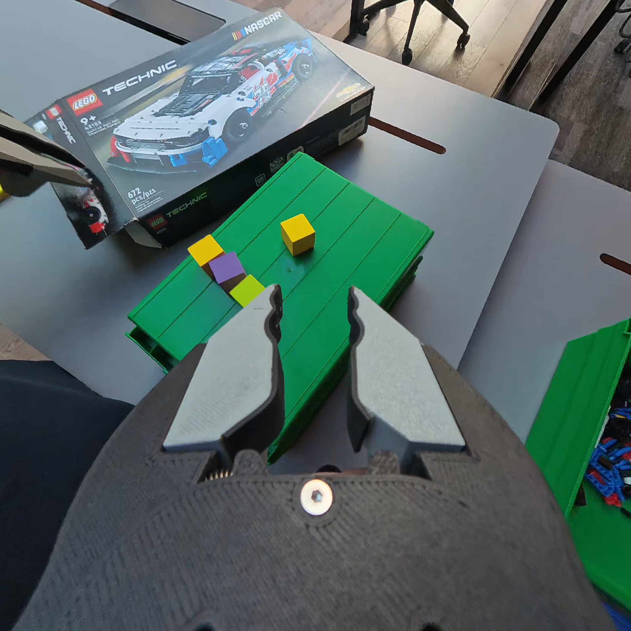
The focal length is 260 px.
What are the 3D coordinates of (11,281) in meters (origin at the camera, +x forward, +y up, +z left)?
(0.374, 0.049, 0.429)

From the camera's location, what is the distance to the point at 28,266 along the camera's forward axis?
15.03 inches

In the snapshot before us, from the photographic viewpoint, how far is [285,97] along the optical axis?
39.2 cm

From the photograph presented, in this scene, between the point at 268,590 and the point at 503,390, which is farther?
the point at 503,390

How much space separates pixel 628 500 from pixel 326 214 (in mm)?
534

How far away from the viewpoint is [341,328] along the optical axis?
0.811ft

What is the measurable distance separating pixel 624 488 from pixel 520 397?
156 millimetres

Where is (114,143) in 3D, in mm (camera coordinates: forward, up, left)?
(362, 235, 275)

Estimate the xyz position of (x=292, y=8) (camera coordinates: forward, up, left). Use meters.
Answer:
(1.797, 2.087, 0.160)

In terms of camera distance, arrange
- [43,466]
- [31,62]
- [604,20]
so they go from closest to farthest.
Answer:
[43,466] → [31,62] → [604,20]

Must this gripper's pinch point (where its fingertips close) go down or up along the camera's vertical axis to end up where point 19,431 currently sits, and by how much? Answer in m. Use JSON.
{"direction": "down", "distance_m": 0.104}

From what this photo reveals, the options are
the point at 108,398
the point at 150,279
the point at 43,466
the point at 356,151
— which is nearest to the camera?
the point at 43,466

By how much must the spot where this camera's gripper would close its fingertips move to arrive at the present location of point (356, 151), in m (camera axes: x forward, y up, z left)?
(0.299, 0.266, -0.071)

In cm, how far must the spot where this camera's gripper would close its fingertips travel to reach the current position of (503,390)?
38.2

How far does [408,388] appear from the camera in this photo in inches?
3.05

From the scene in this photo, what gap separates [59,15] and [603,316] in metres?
1.206

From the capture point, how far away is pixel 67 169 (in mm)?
308

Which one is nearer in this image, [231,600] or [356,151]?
[231,600]

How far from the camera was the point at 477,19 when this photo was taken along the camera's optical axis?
1.736m

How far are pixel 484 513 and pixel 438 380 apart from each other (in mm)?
35

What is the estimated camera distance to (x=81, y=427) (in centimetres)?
24.6

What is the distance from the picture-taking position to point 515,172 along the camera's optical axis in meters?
0.437

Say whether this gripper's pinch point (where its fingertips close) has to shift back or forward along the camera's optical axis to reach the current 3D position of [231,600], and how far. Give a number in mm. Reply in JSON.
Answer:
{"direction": "back", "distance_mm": 114}

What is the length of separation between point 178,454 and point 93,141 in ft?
1.598

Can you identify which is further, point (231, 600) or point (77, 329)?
point (77, 329)

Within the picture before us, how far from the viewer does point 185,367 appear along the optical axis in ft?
0.274

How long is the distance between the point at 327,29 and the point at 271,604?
254.6cm
